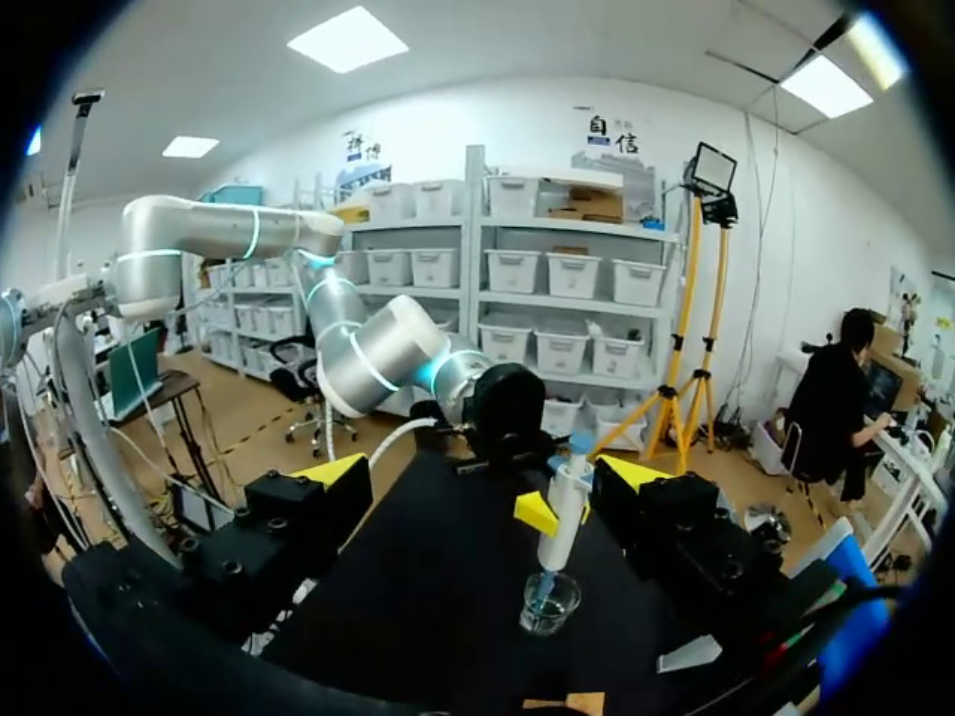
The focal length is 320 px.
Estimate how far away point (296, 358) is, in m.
2.057
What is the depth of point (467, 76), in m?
1.763
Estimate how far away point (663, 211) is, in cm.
171.2
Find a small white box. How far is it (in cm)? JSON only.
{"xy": [512, 269], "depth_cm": 164.0}
